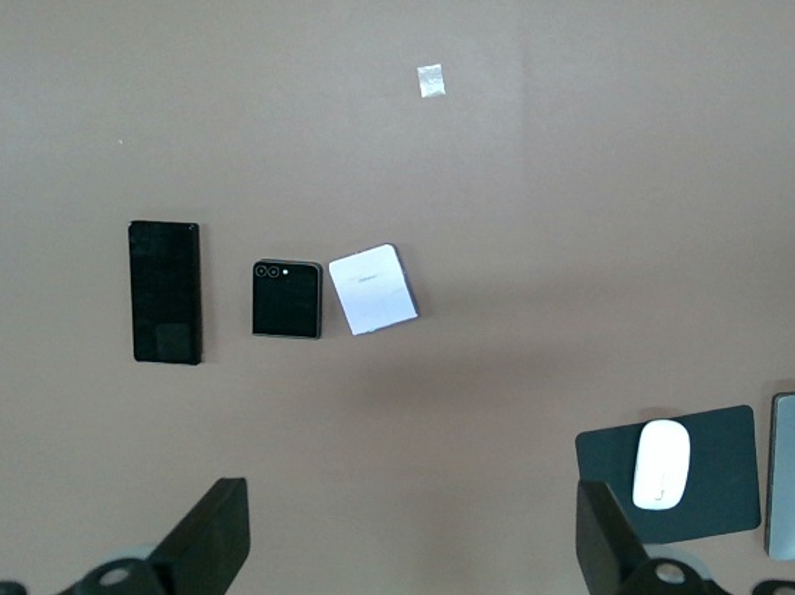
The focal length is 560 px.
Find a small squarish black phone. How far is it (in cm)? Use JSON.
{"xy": [286, 286], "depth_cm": 59.1}
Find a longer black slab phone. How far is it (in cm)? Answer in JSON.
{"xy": [164, 247], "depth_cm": 58.5}
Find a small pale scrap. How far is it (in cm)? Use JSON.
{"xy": [430, 75], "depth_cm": 56.0}
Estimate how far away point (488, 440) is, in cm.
63.9
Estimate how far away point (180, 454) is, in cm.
64.1
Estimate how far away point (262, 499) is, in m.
0.652
